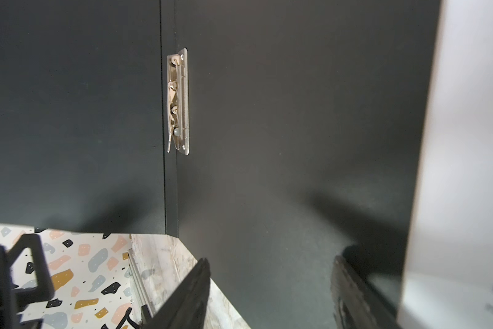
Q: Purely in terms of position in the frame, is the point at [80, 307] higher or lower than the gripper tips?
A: Lower.
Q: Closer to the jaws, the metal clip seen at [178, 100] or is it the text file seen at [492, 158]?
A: The text file.
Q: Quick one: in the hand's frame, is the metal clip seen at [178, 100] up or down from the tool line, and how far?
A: 33 mm up.
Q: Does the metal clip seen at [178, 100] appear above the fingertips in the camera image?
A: Yes.
